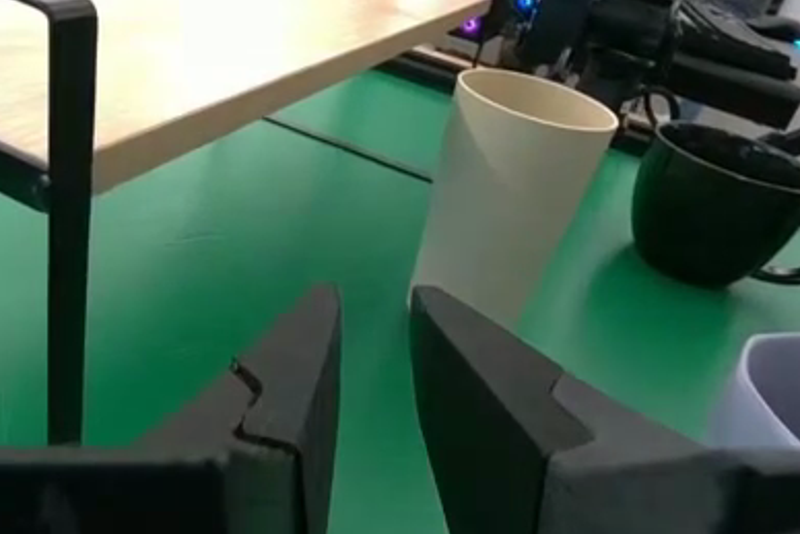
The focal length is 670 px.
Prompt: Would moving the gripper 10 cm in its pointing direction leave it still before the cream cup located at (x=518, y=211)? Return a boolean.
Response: true

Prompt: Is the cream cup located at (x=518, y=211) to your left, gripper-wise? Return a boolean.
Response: false

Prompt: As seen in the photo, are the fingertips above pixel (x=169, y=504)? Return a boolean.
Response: true

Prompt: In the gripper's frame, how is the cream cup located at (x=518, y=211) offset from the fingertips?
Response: 8.2 cm right, 5.6 cm down, 19.0 cm forward

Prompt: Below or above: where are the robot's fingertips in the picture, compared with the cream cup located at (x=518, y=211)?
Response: below

